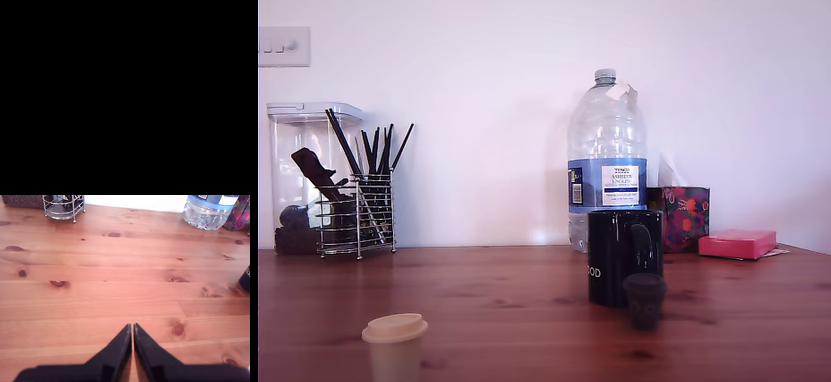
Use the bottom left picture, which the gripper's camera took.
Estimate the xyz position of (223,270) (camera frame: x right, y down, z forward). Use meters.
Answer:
(0.244, -0.046, 0.455)

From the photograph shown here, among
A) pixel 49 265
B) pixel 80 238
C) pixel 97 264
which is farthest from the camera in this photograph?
pixel 80 238

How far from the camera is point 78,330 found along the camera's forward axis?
10.65 inches

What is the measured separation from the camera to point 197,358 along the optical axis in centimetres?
26.5

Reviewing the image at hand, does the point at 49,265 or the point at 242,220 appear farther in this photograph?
the point at 242,220

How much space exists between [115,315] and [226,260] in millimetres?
366

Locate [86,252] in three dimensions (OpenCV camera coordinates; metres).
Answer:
(-0.090, -0.083, 0.424)

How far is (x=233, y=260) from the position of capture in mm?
498

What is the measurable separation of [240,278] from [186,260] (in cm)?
12.8

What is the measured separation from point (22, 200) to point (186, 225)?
529mm

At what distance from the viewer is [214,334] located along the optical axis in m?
0.30

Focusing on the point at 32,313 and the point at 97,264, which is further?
the point at 97,264

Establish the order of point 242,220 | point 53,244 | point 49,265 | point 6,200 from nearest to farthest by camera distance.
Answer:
1. point 49,265
2. point 53,244
3. point 6,200
4. point 242,220

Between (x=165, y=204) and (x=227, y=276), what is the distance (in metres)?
0.40

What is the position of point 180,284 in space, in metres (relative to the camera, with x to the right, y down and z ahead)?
(0.119, -0.009, 0.388)

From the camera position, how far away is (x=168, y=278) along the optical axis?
397 mm

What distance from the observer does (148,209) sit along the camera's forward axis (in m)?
0.70

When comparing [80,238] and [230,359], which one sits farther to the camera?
[80,238]

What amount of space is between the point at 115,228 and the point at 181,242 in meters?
0.20

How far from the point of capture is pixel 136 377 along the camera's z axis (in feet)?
0.77

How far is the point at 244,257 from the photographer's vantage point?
522mm

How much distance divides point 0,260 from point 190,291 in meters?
0.39

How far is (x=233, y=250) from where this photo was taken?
0.54 metres
